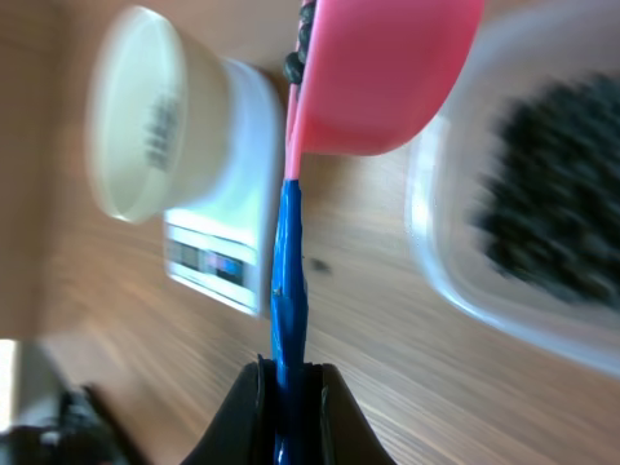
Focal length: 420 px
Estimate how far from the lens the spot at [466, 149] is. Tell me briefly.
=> About 0.19 metres from the camera.
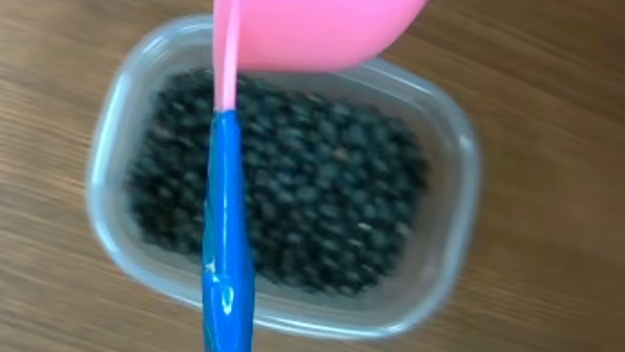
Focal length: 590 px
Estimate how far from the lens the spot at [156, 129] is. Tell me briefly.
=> About 0.27 metres from the camera.
